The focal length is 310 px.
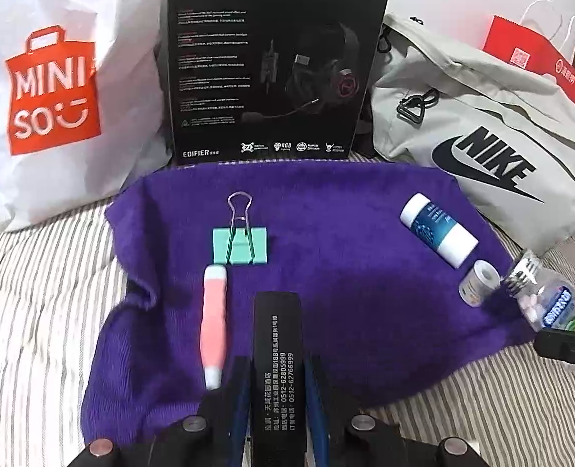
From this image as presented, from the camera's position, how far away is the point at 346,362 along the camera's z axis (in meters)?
0.188

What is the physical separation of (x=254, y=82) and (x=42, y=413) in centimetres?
33.8

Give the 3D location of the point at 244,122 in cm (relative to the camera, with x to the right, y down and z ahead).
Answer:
(-4.5, -12.1, 31.3)

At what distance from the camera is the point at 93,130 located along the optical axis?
20.5 cm

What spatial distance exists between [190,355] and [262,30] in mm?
283

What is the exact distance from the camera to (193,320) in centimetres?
19.5

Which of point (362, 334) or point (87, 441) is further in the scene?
point (362, 334)

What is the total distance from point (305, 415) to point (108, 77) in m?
0.255

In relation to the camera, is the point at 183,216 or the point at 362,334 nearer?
the point at 362,334

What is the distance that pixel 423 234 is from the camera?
27.2 centimetres

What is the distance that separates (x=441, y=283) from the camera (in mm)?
249

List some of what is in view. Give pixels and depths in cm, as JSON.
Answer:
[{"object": "purple towel", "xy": [331, 299], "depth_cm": 22.3}, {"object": "bag", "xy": [496, 149], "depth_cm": 28.1}, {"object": "black box", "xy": [272, 59], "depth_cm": 27.0}, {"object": "slim black case", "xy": [278, 379], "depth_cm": 10.6}, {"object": "small white roll", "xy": [477, 283], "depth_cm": 22.3}, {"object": "white sack", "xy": [52, 84], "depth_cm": 16.0}]

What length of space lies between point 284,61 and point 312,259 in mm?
198

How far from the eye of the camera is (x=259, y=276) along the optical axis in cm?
22.8

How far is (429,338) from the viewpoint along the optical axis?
0.208 m

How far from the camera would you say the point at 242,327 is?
197 mm

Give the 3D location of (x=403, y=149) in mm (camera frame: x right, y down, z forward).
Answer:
(140, -107, 348)

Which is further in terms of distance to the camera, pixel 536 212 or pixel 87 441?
pixel 536 212
